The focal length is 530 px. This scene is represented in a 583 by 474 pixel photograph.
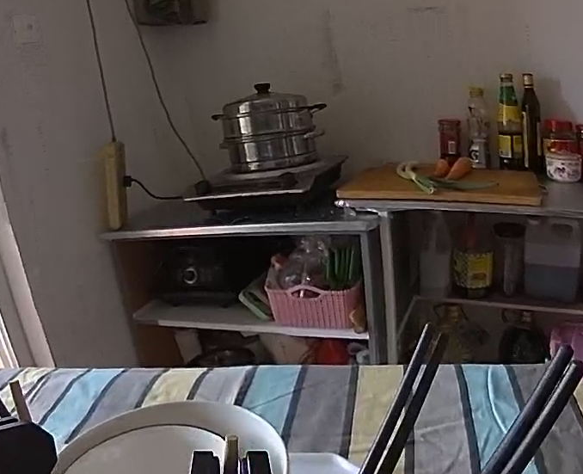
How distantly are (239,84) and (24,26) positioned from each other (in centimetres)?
69.6

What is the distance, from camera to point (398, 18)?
1410 mm

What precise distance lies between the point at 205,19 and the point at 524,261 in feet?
3.901

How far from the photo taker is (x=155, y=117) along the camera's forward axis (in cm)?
156.8

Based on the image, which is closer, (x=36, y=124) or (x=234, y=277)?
(x=36, y=124)

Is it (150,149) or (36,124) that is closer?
(36,124)

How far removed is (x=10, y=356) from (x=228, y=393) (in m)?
0.978

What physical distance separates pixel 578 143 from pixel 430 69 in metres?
0.450

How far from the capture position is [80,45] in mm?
1293

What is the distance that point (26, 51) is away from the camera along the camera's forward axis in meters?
1.138

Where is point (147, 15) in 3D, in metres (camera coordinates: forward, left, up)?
(1.538, 0.426, 0.717)

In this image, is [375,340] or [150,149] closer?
[375,340]

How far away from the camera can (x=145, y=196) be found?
1.523 metres

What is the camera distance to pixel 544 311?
50.47 inches

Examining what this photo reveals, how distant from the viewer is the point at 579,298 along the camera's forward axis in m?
1.288

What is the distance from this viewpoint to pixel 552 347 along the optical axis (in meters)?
1.229

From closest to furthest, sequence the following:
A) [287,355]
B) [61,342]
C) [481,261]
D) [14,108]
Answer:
[14,108] → [61,342] → [481,261] → [287,355]

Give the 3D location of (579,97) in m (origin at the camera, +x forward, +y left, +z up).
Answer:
(1.263, -0.785, 0.409)

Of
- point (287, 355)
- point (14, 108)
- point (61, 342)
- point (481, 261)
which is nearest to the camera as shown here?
point (14, 108)

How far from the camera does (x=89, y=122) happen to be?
1326mm

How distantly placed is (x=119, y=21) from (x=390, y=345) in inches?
46.24

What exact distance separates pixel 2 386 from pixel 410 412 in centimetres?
56.0

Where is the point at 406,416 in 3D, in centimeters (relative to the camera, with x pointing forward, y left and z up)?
(17.5, -4.1, -6.1)
